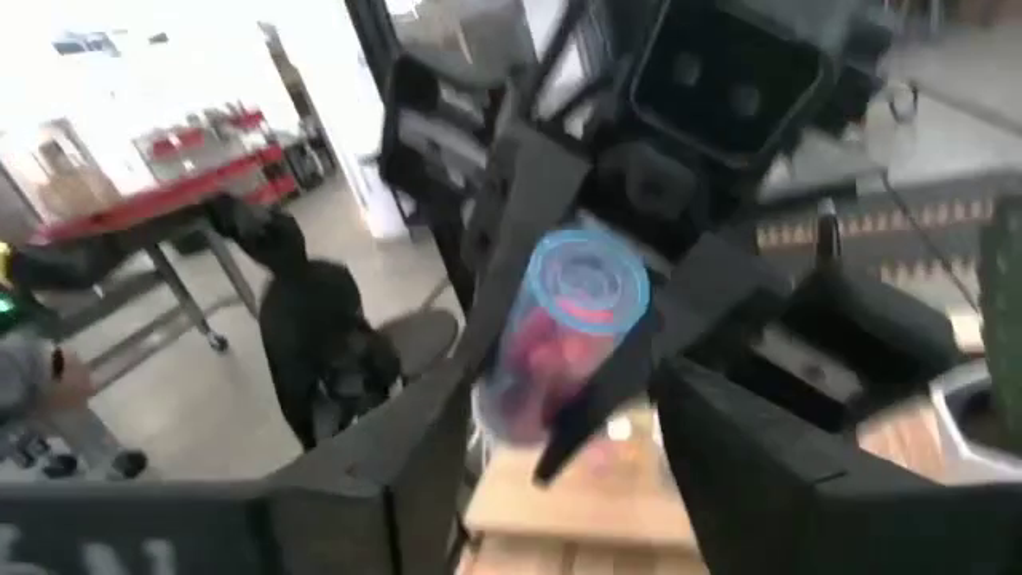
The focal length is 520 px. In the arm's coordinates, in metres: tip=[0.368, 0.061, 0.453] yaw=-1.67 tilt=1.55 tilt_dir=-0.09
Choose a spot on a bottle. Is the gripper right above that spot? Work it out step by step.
Bottle: at (558, 326)
Spot straight below the gripper: (574, 400)
Error right in the image ≈ 0.002 m
Error up in the image ≈ -0.016 m, ignoring height (the point only appears above the landing spot because of the viewpoint)
Image right, in the arm's axes = (cos(yaw), sin(yaw)) = (cos(-1.67), sin(-1.67)) = (-0.099, -0.995)
Image up, in the arm's axes = (-sin(yaw), cos(yaw)) = (0.995, -0.099)
Move = error right * image right + error up * image up = 0.002 * (-0.099, -0.995) + (-0.016) * (0.995, -0.099) = (-0.016, 0.000) m
Goal = tip + move = (0.368, 0.061) + (-0.016, 0.000) = (0.352, 0.061) m
Distance to move = sqrt((-0.016)^2 + 0.000^2) = 0.016 m
Lined up (within 0.02 m)? 0.016 < 0.02, so yes
